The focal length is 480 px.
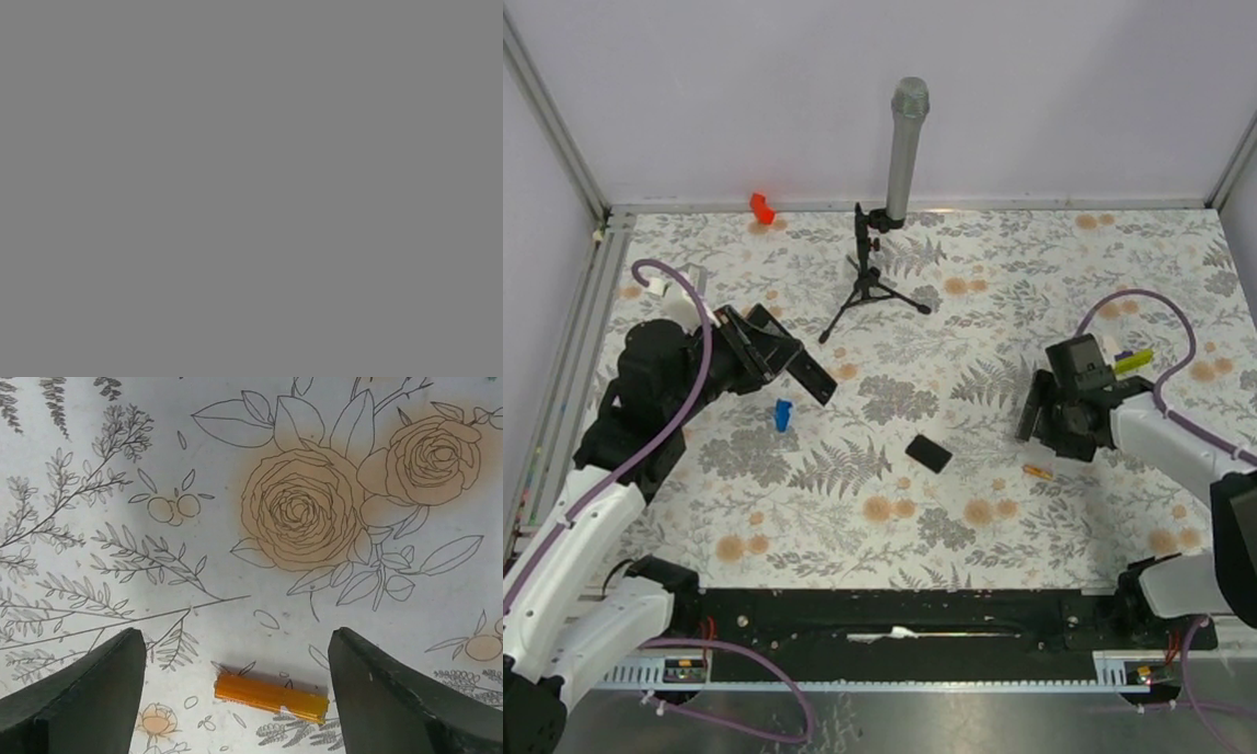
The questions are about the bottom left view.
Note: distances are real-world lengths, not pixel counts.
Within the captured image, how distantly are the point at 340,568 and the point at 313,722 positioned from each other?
0.228ft

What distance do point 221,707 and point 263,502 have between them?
9.1 cm

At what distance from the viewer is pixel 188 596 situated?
176 millimetres

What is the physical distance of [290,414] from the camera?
0.467 ft

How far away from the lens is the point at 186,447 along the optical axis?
0.15 metres

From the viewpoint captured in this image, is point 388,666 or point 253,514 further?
point 253,514

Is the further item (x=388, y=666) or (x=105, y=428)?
(x=105, y=428)

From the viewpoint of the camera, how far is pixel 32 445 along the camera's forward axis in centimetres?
16.4

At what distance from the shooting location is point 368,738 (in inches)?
4.13

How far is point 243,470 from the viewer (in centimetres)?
15.3

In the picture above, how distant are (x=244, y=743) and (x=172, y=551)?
9.1 centimetres

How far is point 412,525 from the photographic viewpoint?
149 millimetres

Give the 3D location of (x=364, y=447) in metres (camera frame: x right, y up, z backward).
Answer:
(0.033, 0.035, -0.142)

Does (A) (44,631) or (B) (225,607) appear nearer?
(B) (225,607)

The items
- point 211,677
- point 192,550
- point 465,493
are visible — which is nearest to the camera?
point 465,493

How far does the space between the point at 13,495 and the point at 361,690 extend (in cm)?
14.2

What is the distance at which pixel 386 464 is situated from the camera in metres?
0.14

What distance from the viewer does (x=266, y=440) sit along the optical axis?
0.482 feet

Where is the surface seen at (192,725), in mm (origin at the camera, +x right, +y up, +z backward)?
(-26, -70, -204)

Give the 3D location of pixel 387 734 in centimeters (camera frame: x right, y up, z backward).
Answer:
(2.6, -3.3, -9.1)

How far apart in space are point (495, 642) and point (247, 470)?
0.330 feet

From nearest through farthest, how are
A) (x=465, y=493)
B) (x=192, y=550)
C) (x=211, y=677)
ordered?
1. (x=465, y=493)
2. (x=192, y=550)
3. (x=211, y=677)

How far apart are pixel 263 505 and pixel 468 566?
68 mm
